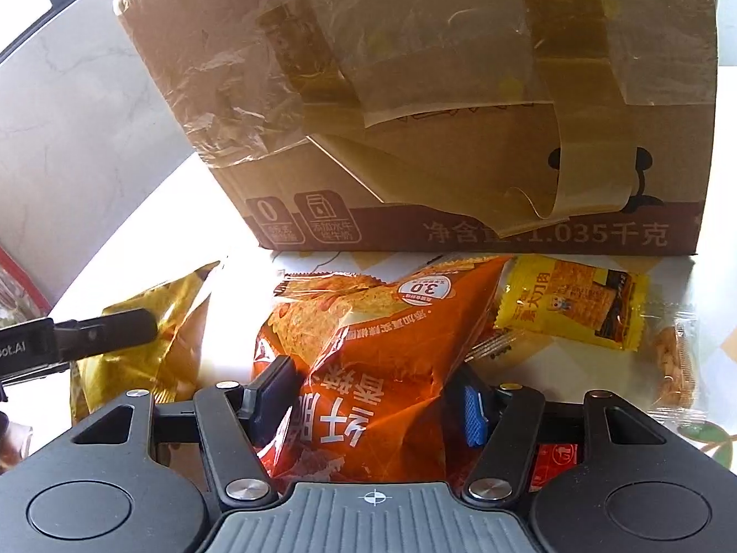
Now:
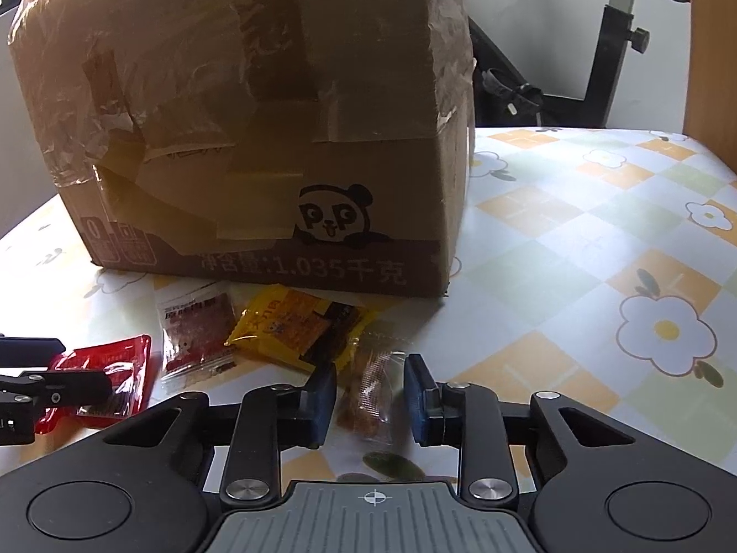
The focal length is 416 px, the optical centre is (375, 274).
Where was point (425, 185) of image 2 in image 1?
[702, 149]
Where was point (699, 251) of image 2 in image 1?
out of view
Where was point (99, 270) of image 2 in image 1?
[272, 254]
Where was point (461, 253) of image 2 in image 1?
hidden
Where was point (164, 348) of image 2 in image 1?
hidden
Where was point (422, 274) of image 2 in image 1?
[682, 234]
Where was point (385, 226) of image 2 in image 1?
[659, 189]
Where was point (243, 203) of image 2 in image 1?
[580, 177]
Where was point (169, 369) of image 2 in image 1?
hidden
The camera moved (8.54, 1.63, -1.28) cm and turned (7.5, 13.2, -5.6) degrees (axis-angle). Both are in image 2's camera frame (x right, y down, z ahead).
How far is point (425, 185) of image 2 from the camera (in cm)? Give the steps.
Match in image 1: (702, 149)
Lens distortion: too large to triangulate
Estimated depth ≈ 17.2 cm
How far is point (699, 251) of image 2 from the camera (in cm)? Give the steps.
Match in image 1: out of view, so can't triangulate
Estimated depth ≈ 20.5 cm
